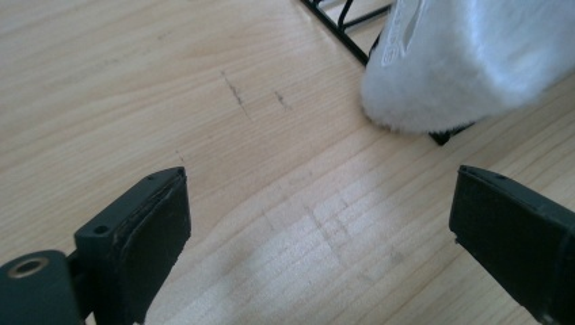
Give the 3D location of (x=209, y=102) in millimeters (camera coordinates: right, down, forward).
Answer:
(-46, -35, 172)

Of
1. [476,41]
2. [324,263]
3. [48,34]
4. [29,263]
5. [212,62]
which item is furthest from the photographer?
[48,34]

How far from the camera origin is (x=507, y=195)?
0.073m

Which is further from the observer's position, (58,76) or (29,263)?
(58,76)

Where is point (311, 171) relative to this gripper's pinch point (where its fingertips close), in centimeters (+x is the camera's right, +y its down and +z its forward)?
(0.2, -0.3, 3.5)

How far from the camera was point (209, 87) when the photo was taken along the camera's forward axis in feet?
0.580

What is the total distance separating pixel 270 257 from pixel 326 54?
0.125m

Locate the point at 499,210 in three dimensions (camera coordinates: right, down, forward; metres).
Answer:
(0.055, 0.012, 0.076)

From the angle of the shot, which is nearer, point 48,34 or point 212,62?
point 212,62

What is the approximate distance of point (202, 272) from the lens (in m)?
0.130

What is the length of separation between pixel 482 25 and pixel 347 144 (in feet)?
0.256

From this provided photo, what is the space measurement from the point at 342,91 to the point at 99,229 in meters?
0.140

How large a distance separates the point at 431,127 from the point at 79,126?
19.0 centimetres

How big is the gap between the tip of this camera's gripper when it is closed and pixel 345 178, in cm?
3.7

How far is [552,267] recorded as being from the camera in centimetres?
6.3

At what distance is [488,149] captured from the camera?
147 mm

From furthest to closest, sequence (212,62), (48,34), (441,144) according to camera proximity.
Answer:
(48,34), (212,62), (441,144)

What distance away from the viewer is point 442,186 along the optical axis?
0.460ft

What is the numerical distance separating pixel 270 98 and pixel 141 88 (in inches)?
3.17

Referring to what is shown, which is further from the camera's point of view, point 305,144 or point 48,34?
point 48,34

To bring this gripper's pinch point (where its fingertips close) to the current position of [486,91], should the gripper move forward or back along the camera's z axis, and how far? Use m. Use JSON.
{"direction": "back", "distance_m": 0.019}

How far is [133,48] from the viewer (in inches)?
7.71

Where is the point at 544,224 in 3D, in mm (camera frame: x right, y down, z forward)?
(56, 13, 64)

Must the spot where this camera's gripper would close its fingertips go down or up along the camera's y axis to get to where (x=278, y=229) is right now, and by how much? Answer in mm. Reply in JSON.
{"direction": "down", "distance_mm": 23}

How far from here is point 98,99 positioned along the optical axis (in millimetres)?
178

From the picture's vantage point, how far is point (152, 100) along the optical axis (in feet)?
0.574

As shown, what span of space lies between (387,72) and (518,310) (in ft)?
0.365
